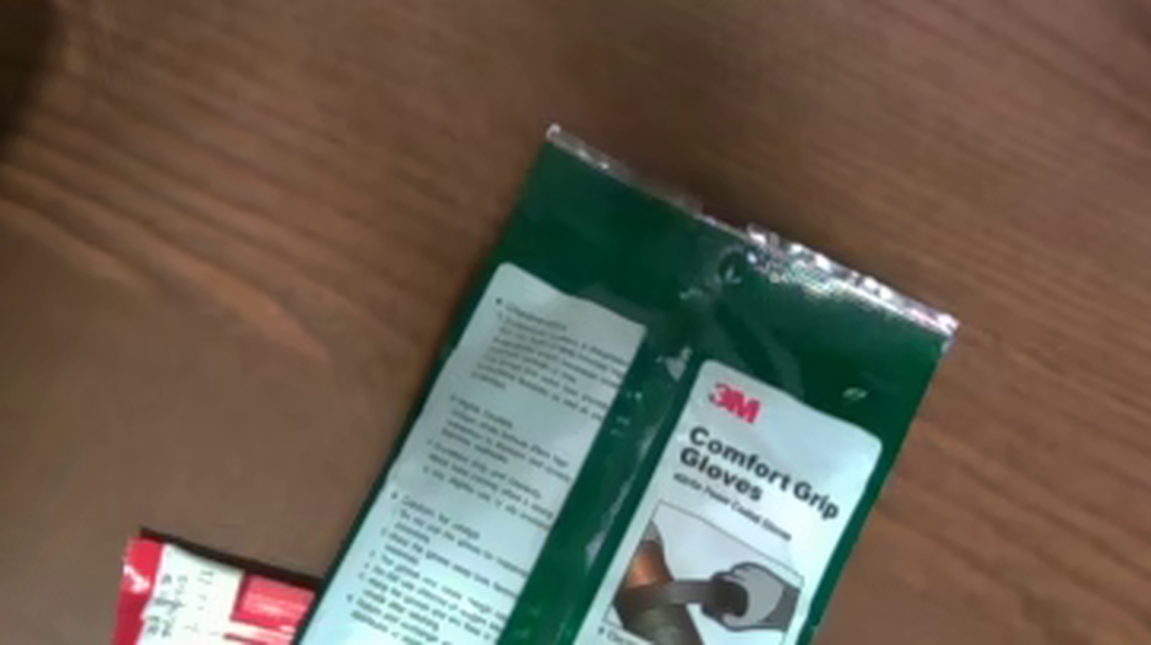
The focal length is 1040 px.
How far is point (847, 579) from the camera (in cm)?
33.6
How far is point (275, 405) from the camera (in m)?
0.319
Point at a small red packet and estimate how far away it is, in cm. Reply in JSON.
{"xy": [214, 608], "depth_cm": 30.2}
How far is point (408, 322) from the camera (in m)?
0.327
